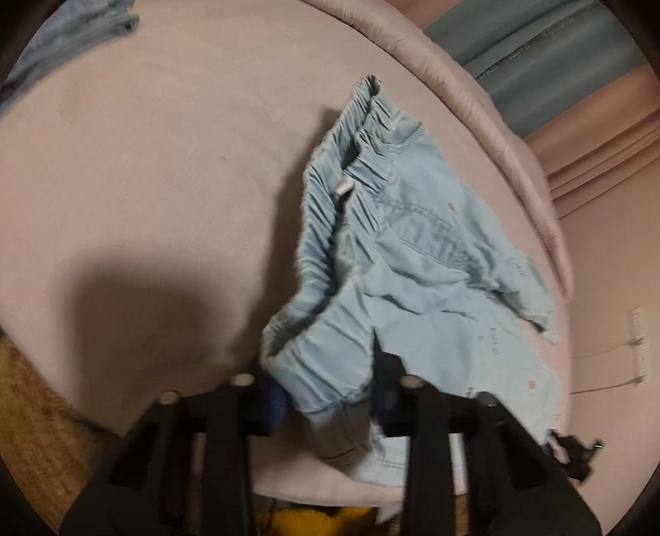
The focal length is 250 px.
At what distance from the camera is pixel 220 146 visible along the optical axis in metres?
0.13

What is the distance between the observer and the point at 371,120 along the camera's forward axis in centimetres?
16.1

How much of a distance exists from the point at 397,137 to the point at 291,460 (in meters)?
0.24

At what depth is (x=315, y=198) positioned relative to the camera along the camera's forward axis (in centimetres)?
11.6

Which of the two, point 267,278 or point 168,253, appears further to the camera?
point 267,278

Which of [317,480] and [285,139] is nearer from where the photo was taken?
[317,480]

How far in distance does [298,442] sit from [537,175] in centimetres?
136.2

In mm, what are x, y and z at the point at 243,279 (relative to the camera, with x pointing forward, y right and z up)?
(111, -40, -4)

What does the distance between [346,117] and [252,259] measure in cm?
10.9

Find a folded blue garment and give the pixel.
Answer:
(83, 29)

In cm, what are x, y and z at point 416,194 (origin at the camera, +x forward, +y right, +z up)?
(18.9, 6.8, 6.1)

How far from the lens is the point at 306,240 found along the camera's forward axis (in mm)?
106

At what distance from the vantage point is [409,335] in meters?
0.15

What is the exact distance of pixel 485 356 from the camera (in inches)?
8.10

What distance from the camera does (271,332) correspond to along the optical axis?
0.09 metres

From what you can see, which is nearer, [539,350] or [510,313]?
[510,313]

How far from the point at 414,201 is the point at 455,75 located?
598mm

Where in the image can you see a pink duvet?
(487, 111)

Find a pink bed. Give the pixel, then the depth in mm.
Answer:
[144, 173], 96 mm

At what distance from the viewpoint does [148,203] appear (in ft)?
0.31
